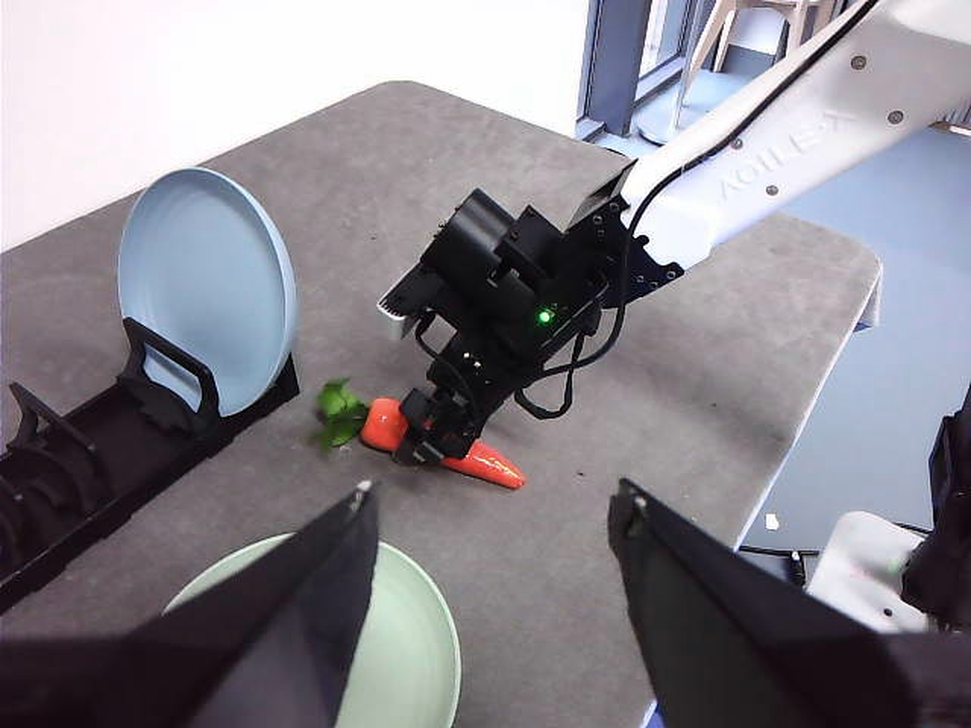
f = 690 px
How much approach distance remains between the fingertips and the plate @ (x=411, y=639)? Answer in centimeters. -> Around 25.4 centimeters forward.
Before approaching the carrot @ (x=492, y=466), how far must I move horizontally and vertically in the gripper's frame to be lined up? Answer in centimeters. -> Shift 0.4 centimeters left and 19.6 centimeters down.
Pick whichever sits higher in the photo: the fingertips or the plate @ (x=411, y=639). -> The fingertips are higher in the photo.
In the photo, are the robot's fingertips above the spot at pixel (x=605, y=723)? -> Yes.
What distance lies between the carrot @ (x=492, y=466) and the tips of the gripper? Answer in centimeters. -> approx 41.9 centimeters
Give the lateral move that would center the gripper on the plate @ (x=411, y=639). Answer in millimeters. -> My estimate is 57 millimeters left.
